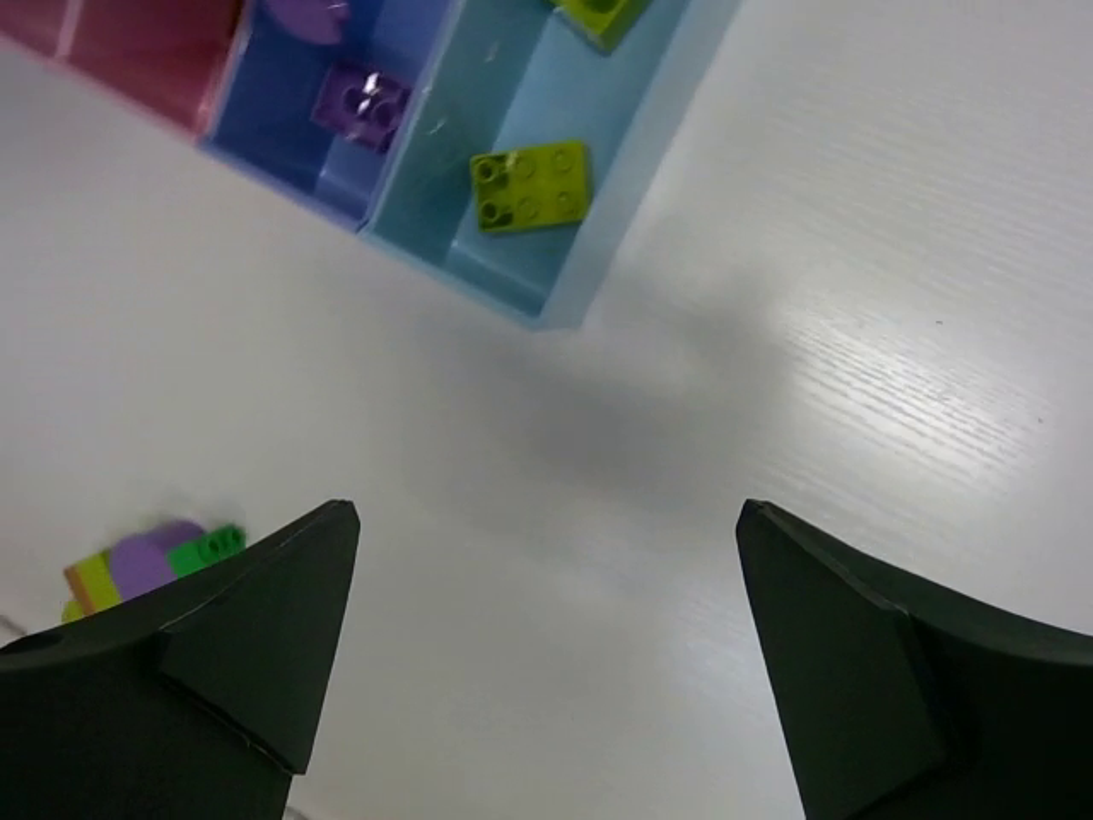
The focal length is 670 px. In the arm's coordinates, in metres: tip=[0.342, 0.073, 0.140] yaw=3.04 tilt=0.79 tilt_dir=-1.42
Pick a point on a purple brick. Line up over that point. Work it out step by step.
Purple brick: at (362, 103)
Going straight down, the gripper lands at: (636, 433)
Gap right in the picture ≈ -0.114 m
Gap up in the picture ≈ 0.143 m
Picture right, in the arm's axes = (cos(yaw), sin(yaw)) = (cos(3.04), sin(3.04)) = (-0.995, 0.101)
Picture up, in the arm's axes = (-sin(yaw), cos(yaw)) = (-0.101, -0.995)
Move = gap right × picture right + gap up × picture up = -0.114 × (-0.995, 0.101) + 0.143 × (-0.101, -0.995) = (0.099, -0.154) m
Goal = tip + move = (0.342, 0.073) + (0.099, -0.154) = (0.441, -0.081) m
Length of the move = √(0.099² + (-0.154)²) = 0.183 m
Lined up to begin with (within 0.02 m)? 0.183 ≥ 0.02, so no
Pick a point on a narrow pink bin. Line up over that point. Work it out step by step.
Narrow pink bin: at (157, 52)
Going straight down, the gripper lands at: (636, 433)
Gap right in the picture ≈ -0.203 m
Gap up in the picture ≈ 0.167 m
Picture right, in the arm's axes = (cos(yaw), sin(yaw)) = (cos(3.04), sin(3.04)) = (-0.995, 0.101)
Picture up, in the arm's axes = (-sin(yaw), cos(yaw)) = (-0.101, -0.995)
Move = gap right × picture right + gap up × picture up = -0.203 × (-0.995, 0.101) + 0.167 × (-0.101, -0.995) = (0.185, -0.187) m
Goal = tip + move = (0.342, 0.073) + (0.185, -0.187) = (0.527, -0.114) m
Length of the move = √(0.185² + (-0.187)²) = 0.263 m
Lined up to begin with (within 0.02 m)? 0.263 ≥ 0.02, so no
